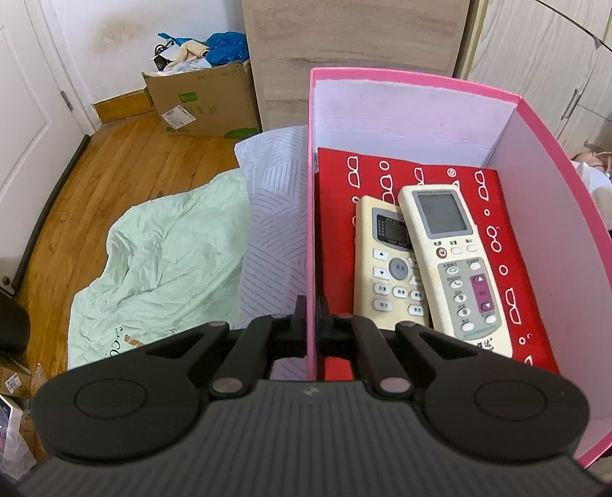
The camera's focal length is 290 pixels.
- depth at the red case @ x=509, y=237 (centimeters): 23.2
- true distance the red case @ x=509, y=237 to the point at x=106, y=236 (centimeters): 89.8
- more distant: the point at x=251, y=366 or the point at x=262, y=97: point at x=262, y=97
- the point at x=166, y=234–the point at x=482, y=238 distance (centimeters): 64.5
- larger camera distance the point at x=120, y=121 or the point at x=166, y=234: point at x=120, y=121
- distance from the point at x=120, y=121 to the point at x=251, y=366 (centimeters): 135.2
